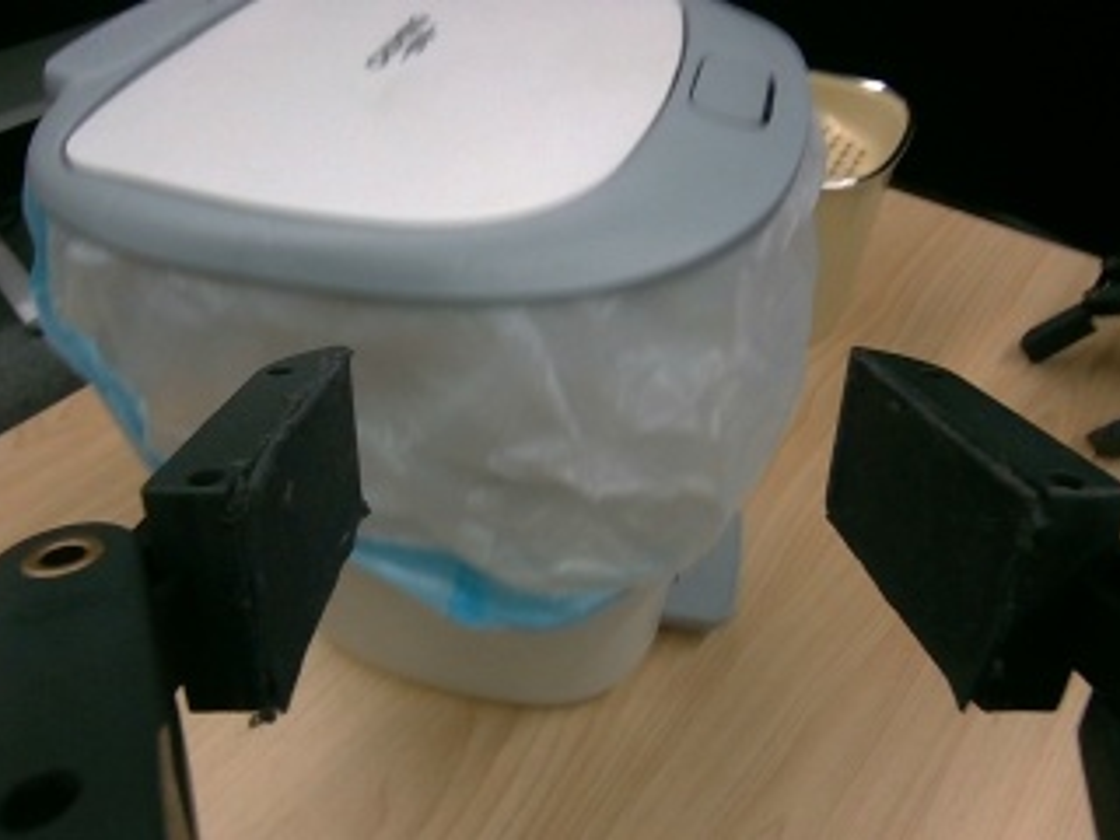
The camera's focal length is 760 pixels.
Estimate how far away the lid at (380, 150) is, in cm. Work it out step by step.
True span ≈ 18.3 cm
Opposite edges: (33, 150), (803, 150)
Apparent span = 803 - 33 = 770 px
Distance from the camera = focal length · true span / apparent span = 760 · 18.3 / 770 = 18.1 cm
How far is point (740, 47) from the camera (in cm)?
21.6
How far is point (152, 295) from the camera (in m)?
0.172
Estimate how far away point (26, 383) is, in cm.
149.2
